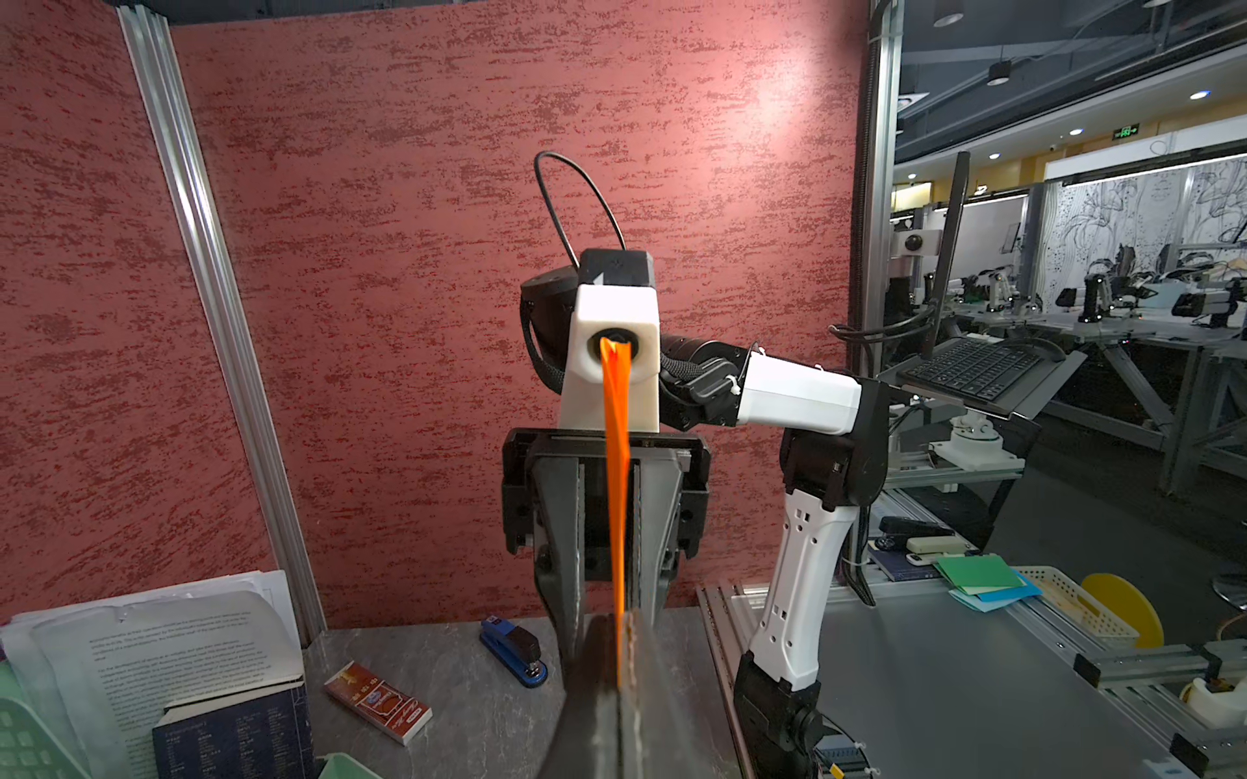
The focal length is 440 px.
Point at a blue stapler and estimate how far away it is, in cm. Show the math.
Location: (513, 644)
Edge pixels: (487, 617), (546, 678)
Apparent span = √((546 - 487)² + (678 - 617)²) = 85 px
True span ≈ 14.2 cm
Depth = focal length · true span / apparent span = 440 · 14.2 / 85 = 73.5 cm
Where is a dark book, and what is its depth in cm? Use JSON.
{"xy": [244, 734], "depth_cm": 46.3}
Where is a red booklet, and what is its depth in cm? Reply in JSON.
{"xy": [387, 707], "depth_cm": 64.4}
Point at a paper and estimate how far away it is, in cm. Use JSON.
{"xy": [140, 655], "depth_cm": 45.7}
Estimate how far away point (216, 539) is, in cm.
66.5
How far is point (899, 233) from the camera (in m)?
0.68
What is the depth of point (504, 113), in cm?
65.5
